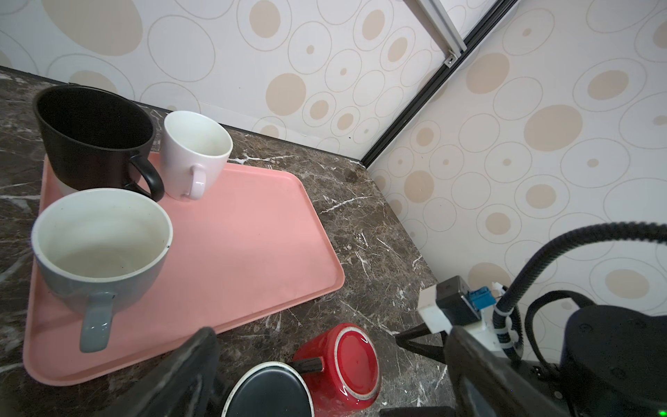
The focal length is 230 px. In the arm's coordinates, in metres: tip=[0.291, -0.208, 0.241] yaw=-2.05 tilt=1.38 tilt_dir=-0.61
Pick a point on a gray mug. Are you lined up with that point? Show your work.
Gray mug: pixel (103, 233)
Spot straight below the gripper: below the picture
Error right in the picture ≈ -0.144 m
Error up in the picture ≈ 0.114 m
Picture right, in the arm's axes = (cos(yaw), sin(yaw)) = (cos(-2.05), sin(-2.05)) = (-0.461, -0.887)
Picture up, in the arm's axes = (-sin(yaw), cos(yaw)) = (0.887, -0.461)
Move = error right × picture right + error up × picture up = -0.144 × (-0.461, -0.887) + 0.114 × (0.887, -0.461) = (0.168, 0.075) m
Target = tip + move = (0.291, -0.208) + (0.168, 0.075) = (0.459, -0.133) m
Length of the move = √(0.168² + 0.075²) = 0.184 m
Lined up (within 0.02 m)? 0.184 ≥ 0.02, so no
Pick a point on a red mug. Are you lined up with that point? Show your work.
Red mug: pixel (344, 388)
Spot straight below the gripper: below the picture
Error right in the picture ≈ 0.118 m
Error up in the picture ≈ 0.032 m
Picture right, in the arm's axes = (cos(yaw), sin(yaw)) = (cos(-2.05), sin(-2.05)) = (-0.461, -0.887)
Picture up, in the arm's axes = (-sin(yaw), cos(yaw)) = (0.887, -0.461)
Move = error right × picture right + error up × picture up = 0.118 × (-0.461, -0.887) + 0.032 × (0.887, -0.461) = (-0.026, -0.119) m
Target = tip + move = (0.291, -0.208) + (-0.026, -0.119) = (0.265, -0.327) m
Length of the move = √((-0.026)² + (-0.119)²) = 0.122 m
Lined up (within 0.02 m)? 0.122 ≥ 0.02, so no
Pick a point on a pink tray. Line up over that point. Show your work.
Pink tray: pixel (253, 261)
Spot straight below the gripper: below the picture
Error right in the picture ≈ 0.011 m
Error up in the picture ≈ 0.186 m
Picture right, in the arm's axes = (cos(yaw), sin(yaw)) = (cos(-2.05), sin(-2.05)) = (-0.461, -0.887)
Picture up, in the arm's axes = (-sin(yaw), cos(yaw)) = (0.887, -0.461)
Move = error right × picture right + error up × picture up = 0.011 × (-0.461, -0.887) + 0.186 × (0.887, -0.461) = (0.160, -0.096) m
Target = tip + move = (0.291, -0.208) + (0.160, -0.096) = (0.451, -0.304) m
Length of the move = √(0.160² + (-0.096)²) = 0.187 m
Lined up before moving (within 0.02 m)? 0.187 ≥ 0.02, so no
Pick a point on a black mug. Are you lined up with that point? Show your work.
Black mug: pixel (98, 132)
Spot straight below the gripper: below the picture
Error right in the picture ≈ -0.215 m
Error up in the picture ≈ 0.217 m
Picture right, in the arm's axes = (cos(yaw), sin(yaw)) = (cos(-2.05), sin(-2.05)) = (-0.461, -0.887)
Picture up, in the arm's axes = (-sin(yaw), cos(yaw)) = (0.887, -0.461)
Move = error right × picture right + error up × picture up = -0.215 × (-0.461, -0.887) + 0.217 × (0.887, -0.461) = (0.292, 0.091) m
Target = tip + move = (0.291, -0.208) + (0.292, 0.091) = (0.583, -0.117) m
Length of the move = √(0.292² + 0.091²) = 0.306 m
Lined up (within 0.02 m)? 0.306 ≥ 0.02, so no
